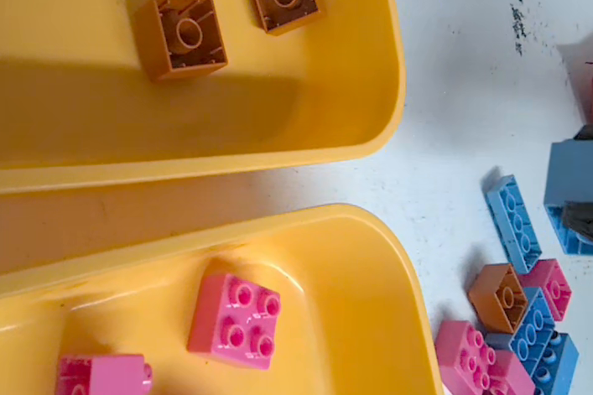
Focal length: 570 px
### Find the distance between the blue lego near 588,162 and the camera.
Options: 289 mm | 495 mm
289 mm

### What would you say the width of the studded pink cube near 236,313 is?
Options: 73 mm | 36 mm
36 mm

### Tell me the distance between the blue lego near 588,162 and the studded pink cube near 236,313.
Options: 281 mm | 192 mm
192 mm

